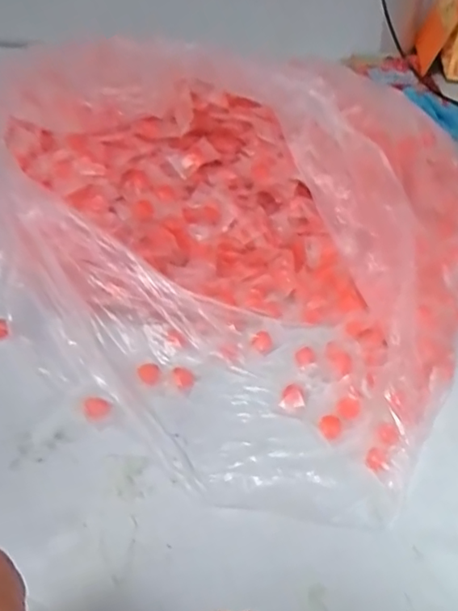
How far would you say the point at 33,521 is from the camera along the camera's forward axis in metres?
0.46

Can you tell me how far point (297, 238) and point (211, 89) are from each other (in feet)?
0.61

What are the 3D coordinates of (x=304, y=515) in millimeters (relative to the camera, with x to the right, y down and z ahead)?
(65, 180, 443)

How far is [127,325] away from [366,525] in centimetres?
31.7

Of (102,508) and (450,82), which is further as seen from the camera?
(450,82)

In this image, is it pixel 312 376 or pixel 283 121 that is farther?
pixel 283 121

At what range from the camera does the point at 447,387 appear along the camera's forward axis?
1.663 feet

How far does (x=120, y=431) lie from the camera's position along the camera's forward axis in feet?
1.71

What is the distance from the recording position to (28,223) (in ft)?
1.92

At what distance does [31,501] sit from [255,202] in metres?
0.40

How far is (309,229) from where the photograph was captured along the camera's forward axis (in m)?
0.64

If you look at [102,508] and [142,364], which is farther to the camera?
[142,364]

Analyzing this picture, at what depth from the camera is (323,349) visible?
0.58 meters

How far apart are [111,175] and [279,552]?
0.41 m

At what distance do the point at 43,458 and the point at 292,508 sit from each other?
0.758ft

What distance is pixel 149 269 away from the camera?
1.908 ft

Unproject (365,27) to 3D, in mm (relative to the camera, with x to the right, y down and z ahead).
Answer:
(259, -505, 1079)

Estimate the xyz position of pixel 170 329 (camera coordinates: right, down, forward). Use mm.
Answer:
(-59, 28, 590)

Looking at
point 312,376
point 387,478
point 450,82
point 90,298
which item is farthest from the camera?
point 450,82

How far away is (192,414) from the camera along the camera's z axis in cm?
53.3

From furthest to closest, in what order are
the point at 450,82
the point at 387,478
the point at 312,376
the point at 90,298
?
1. the point at 450,82
2. the point at 90,298
3. the point at 312,376
4. the point at 387,478

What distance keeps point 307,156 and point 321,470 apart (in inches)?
13.34

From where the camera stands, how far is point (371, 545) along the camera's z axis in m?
0.42
